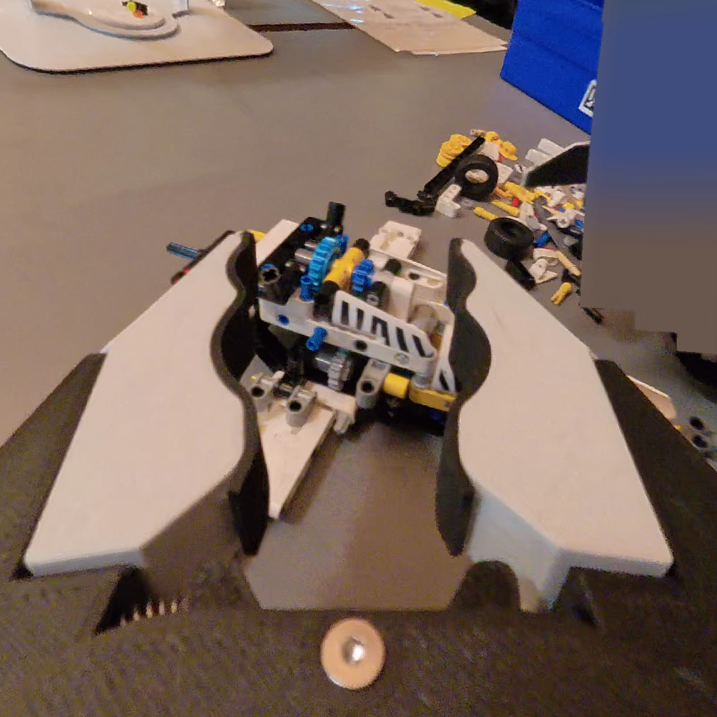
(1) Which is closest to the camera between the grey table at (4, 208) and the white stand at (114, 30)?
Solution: grey table
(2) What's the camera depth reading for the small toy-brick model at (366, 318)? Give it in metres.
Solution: 0.187
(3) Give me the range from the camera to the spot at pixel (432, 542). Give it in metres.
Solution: 0.200
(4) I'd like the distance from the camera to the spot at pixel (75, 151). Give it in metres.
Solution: 0.304
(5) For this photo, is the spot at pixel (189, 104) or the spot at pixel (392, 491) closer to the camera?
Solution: spot at pixel (392, 491)
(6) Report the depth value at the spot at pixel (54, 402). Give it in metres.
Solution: 0.085
